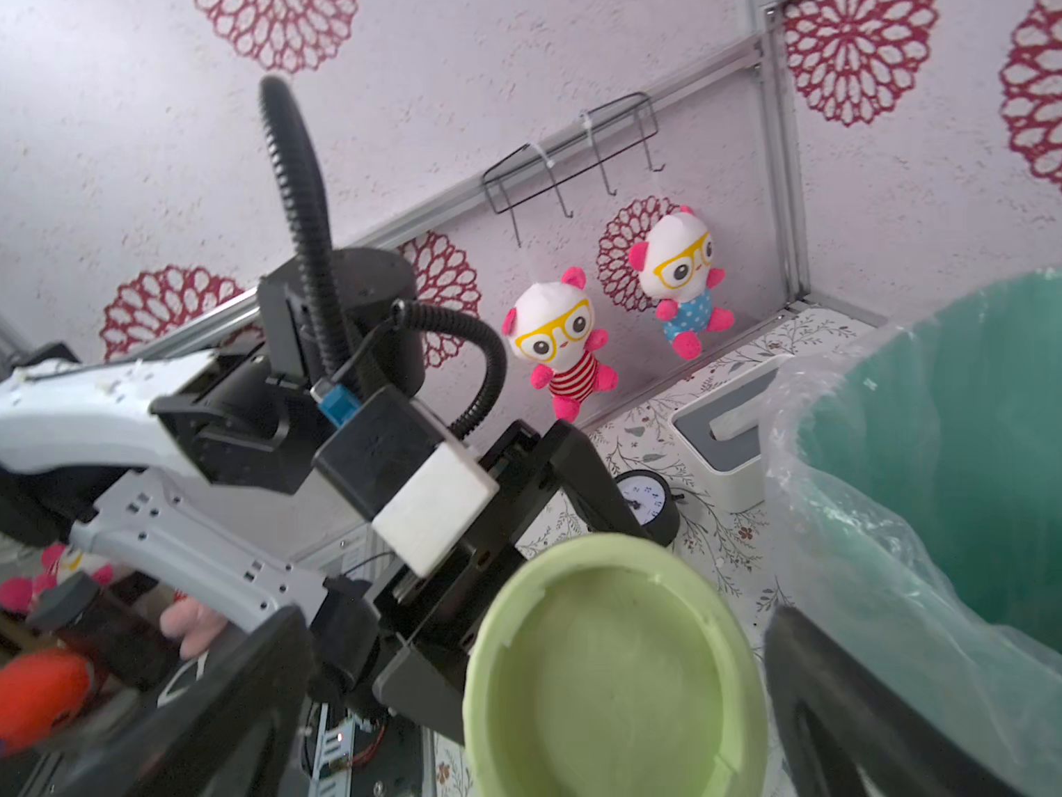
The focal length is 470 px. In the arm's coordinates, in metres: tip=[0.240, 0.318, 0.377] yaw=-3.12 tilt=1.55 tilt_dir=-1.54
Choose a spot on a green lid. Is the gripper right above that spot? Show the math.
Green lid: at (616, 699)
Going straight down, the gripper lands at: (613, 753)
Offset right in the image ~ 0.004 m
Offset up in the image ~ 0.008 m
Image right, in the arm's axes = (cos(yaw), sin(yaw)) = (cos(-3.12), sin(-3.12)) = (-1.000, -0.022)
Image up, in the arm's axes = (-sin(yaw), cos(yaw)) = (0.022, -1.000)
Move = offset right * image right + offset up * image up = 0.004 * (-1.000, -0.022) + 0.008 * (0.022, -1.000) = (-0.004, -0.008) m
Target = tip + move = (0.240, 0.318) + (-0.004, -0.008) = (0.236, 0.310) m
Distance to move = sqrt((-0.004)**2 + (-0.008)**2) = 0.009 m
Lined up (within 0.02 m)? 0.009 < 0.02, so yes
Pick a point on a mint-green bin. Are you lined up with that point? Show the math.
Mint-green bin: at (987, 456)
Going straight down, the gripper lands at: (613, 753)
Offset right in the image ~ 0.224 m
Offset up in the image ~ 0.178 m
Image right, in the arm's axes = (cos(yaw), sin(yaw)) = (cos(-3.12), sin(-3.12)) = (-1.000, -0.022)
Image up, in the arm's axes = (-sin(yaw), cos(yaw)) = (0.022, -1.000)
Move = offset right * image right + offset up * image up = 0.224 * (-1.000, -0.022) + 0.178 * (0.022, -1.000) = (-0.220, -0.183) m
Target = tip + move = (0.240, 0.318) + (-0.220, -0.183) = (0.020, 0.135) m
Distance to move = sqrt((-0.220)**2 + (-0.183)**2) = 0.286 m
Lined up (within 0.02 m)? 0.286 >= 0.02, so no
